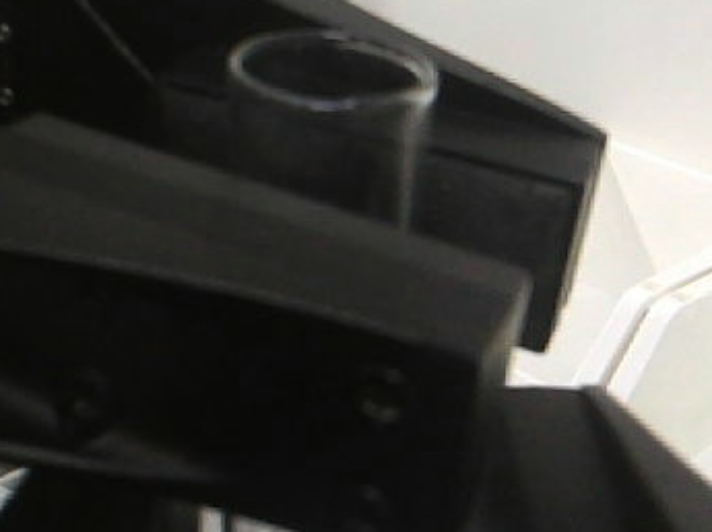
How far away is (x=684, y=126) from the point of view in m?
0.675

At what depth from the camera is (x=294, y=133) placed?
0.100 meters

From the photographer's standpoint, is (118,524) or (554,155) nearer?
(118,524)

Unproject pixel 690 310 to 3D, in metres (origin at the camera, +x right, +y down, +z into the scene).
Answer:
(0.164, 0.021, 0.512)

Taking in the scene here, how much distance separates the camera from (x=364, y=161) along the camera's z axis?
10.1 cm

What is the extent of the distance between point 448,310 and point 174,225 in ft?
0.076

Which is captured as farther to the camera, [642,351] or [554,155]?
[642,351]

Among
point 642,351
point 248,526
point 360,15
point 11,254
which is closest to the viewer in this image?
point 11,254

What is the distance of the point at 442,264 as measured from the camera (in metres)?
0.085

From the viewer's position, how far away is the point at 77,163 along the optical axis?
8.8cm

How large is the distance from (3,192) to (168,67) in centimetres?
6.0

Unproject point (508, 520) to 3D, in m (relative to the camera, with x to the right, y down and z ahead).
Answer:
(0.013, 0.022, 0.091)

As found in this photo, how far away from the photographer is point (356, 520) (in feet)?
0.289

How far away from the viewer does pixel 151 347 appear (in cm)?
8.1

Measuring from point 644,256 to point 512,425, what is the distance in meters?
0.640

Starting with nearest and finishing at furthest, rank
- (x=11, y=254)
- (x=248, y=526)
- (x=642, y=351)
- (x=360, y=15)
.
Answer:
(x=11, y=254) → (x=248, y=526) → (x=360, y=15) → (x=642, y=351)

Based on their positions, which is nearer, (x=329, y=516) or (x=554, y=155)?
(x=329, y=516)

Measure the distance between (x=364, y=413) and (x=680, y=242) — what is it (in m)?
0.643

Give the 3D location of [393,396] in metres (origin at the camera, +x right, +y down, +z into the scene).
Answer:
(0.003, 0.010, 0.081)

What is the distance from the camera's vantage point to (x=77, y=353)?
0.266ft

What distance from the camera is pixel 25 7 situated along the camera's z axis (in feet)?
0.452

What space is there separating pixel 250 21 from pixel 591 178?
48mm

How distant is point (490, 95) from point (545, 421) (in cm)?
5.0
